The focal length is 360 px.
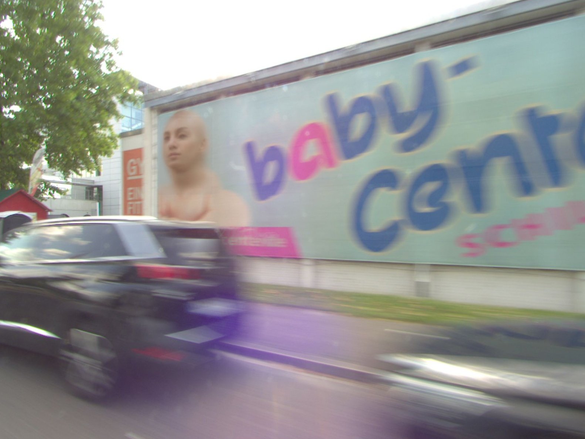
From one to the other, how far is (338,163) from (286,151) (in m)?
2.05

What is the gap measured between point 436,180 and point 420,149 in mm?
985

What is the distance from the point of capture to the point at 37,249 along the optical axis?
3903 millimetres

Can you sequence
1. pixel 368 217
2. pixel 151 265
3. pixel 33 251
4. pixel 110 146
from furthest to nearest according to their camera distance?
pixel 110 146 > pixel 368 217 > pixel 33 251 > pixel 151 265

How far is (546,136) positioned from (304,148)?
671 cm

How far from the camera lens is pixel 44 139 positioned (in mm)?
25520

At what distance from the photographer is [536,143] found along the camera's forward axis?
31.2ft

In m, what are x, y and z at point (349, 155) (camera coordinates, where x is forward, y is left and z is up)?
(11.82, -1.83, 1.98)

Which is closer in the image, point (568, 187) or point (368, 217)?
point (568, 187)

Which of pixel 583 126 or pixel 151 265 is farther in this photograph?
pixel 583 126

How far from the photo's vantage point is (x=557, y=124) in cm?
936

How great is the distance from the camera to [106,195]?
207 feet

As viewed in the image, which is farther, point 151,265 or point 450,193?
point 450,193

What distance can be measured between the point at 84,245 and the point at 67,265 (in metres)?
0.27

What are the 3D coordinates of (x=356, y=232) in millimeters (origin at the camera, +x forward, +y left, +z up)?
(11652, -2040, -412)

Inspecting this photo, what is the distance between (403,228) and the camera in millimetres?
10977

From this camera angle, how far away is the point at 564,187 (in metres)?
9.25

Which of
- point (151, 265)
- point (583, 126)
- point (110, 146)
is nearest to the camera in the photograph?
point (151, 265)

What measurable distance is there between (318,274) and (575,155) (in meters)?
7.63

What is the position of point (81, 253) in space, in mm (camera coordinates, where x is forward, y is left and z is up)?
(3427, 2062, -317)

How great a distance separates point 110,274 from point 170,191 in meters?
13.1

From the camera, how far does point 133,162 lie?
64.6ft

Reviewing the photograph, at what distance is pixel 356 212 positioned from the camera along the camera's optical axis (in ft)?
38.3
